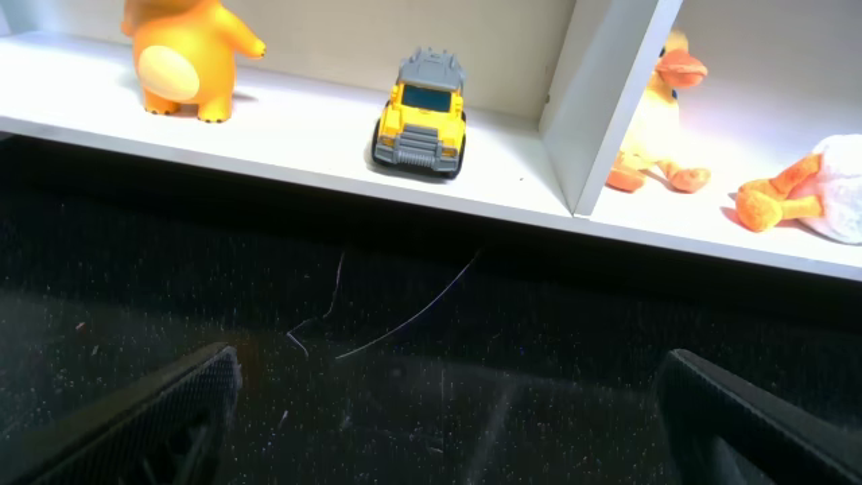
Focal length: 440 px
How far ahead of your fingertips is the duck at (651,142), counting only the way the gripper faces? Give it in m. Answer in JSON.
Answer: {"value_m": 0.28}
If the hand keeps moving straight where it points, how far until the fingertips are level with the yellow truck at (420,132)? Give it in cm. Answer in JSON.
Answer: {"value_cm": 21}
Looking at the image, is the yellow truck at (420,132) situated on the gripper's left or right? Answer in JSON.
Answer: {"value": "left"}
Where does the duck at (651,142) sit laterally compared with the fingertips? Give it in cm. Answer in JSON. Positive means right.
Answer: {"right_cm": 16}
